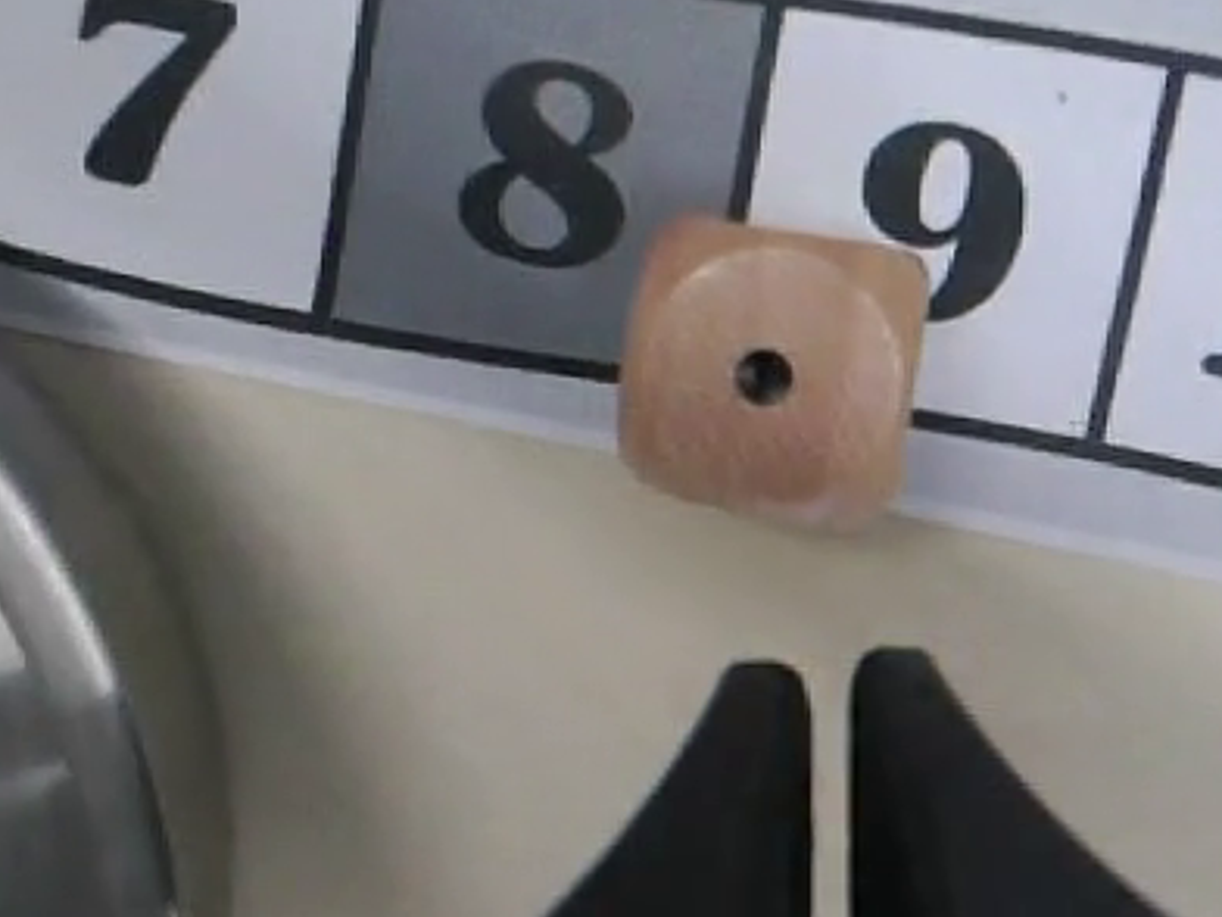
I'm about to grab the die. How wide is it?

roughly 0.029 m

